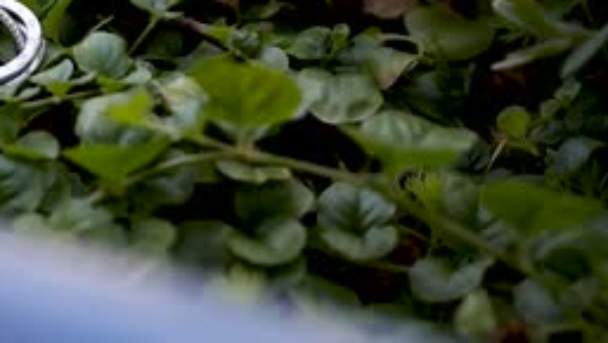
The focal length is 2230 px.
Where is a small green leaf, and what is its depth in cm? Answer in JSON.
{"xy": [410, 140], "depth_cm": 30.4}
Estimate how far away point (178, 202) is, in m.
0.316
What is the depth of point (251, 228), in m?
0.318
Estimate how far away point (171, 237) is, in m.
0.308
